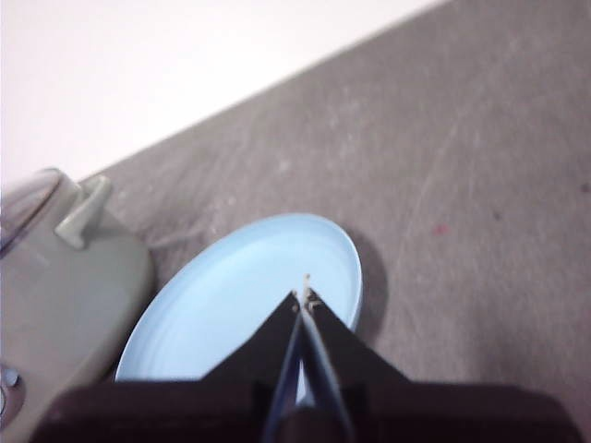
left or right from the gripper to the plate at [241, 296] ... Left
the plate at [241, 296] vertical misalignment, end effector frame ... Down 108 mm
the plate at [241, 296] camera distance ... 338 mm
